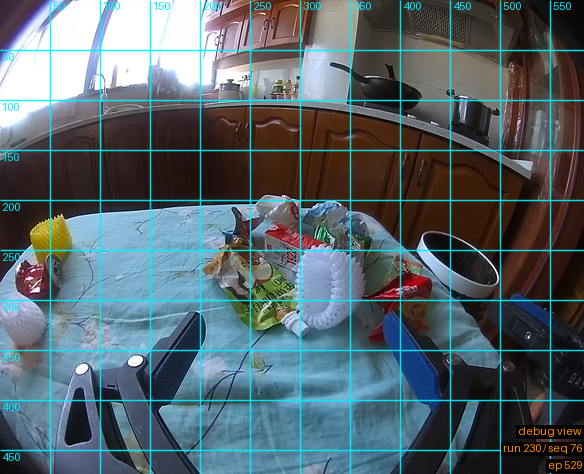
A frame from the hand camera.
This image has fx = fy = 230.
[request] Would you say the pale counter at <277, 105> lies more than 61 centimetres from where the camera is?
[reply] yes
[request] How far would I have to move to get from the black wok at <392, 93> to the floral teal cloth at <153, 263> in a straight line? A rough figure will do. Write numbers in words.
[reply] one hundred twenty-four centimetres
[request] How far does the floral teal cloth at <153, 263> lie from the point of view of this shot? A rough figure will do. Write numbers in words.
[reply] thirty-four centimetres
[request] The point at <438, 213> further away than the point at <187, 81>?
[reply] no
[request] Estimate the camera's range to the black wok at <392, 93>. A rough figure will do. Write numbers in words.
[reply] eighty-nine centimetres
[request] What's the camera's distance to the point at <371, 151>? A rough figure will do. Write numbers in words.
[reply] ninety-two centimetres
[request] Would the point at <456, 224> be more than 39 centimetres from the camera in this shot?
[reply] yes
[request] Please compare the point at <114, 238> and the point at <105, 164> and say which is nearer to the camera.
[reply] the point at <114, 238>
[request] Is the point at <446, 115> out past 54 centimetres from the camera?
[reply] yes
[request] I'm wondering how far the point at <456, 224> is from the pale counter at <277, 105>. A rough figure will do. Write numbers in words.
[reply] one hundred nine centimetres
